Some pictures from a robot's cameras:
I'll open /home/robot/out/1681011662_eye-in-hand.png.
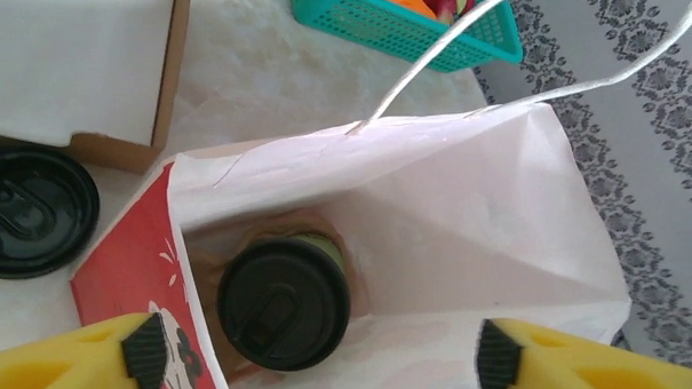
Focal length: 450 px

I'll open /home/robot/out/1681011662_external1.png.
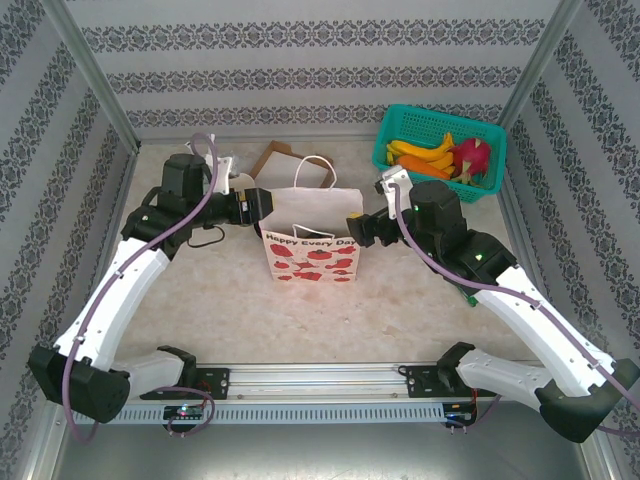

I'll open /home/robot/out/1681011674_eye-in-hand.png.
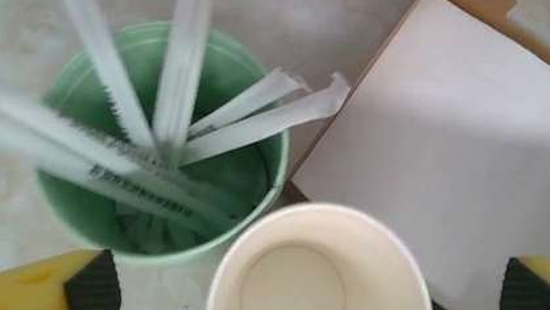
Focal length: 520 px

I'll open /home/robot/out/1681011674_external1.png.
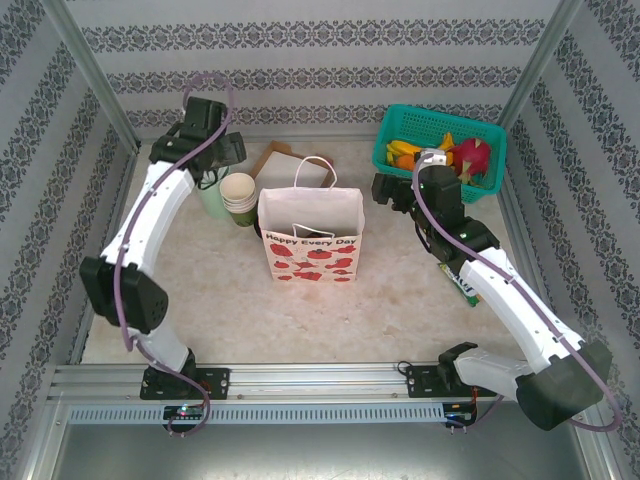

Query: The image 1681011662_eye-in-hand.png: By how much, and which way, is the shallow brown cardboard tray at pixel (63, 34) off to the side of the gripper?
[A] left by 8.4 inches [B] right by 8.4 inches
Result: [A]
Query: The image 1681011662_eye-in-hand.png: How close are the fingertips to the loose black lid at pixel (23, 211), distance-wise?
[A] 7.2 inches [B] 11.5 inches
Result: [B]
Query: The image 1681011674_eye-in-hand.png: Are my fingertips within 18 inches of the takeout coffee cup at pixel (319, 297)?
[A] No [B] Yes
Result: [B]
